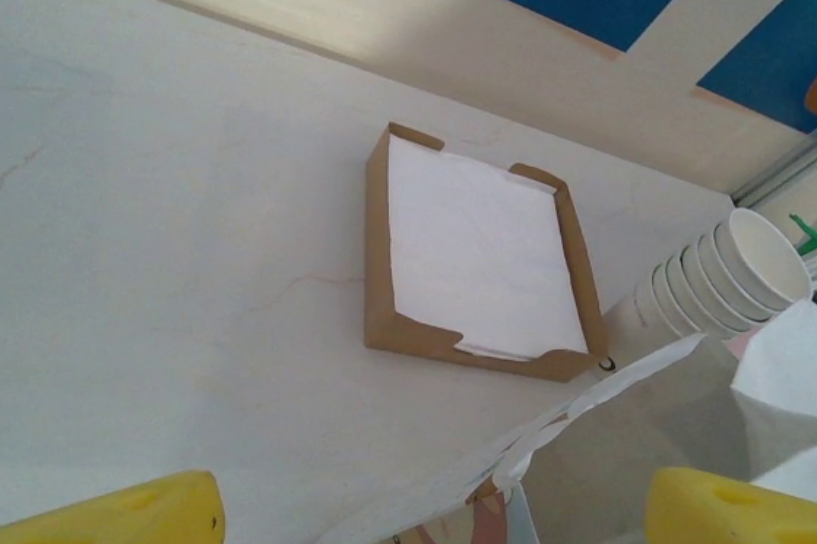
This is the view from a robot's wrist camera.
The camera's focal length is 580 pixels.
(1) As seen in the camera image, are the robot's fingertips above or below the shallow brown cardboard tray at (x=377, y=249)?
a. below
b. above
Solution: a
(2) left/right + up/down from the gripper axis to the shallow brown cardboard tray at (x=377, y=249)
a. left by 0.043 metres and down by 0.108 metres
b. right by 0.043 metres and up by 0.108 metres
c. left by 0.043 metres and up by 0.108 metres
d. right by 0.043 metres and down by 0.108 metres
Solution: a
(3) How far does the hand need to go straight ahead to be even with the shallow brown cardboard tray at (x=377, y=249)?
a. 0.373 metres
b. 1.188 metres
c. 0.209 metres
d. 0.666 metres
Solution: a
